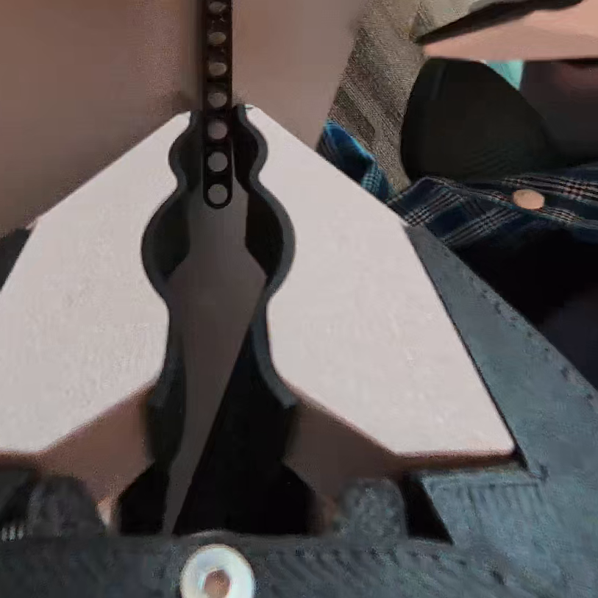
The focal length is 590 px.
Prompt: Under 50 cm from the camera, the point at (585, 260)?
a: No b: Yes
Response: b

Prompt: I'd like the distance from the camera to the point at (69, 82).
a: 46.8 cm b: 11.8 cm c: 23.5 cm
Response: b

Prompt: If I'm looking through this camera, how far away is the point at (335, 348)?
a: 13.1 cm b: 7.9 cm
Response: b

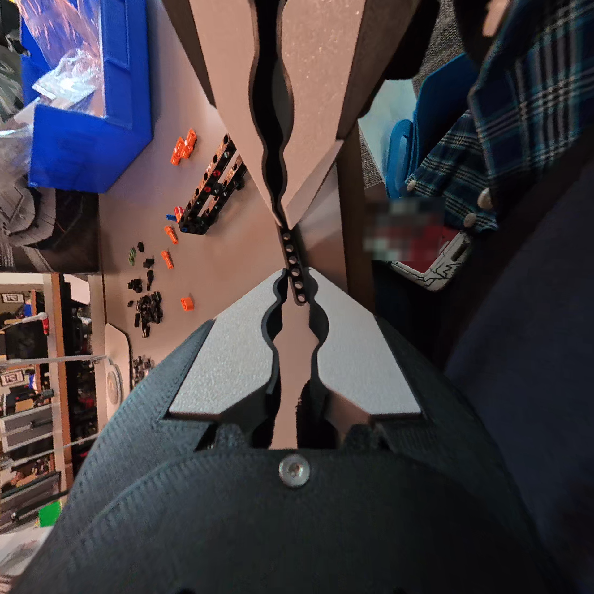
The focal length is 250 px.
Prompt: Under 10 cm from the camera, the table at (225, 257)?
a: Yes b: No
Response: b

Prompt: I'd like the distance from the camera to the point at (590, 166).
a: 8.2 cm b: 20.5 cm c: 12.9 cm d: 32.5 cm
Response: a

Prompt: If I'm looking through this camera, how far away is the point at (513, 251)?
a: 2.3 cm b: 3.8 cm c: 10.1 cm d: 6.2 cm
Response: c

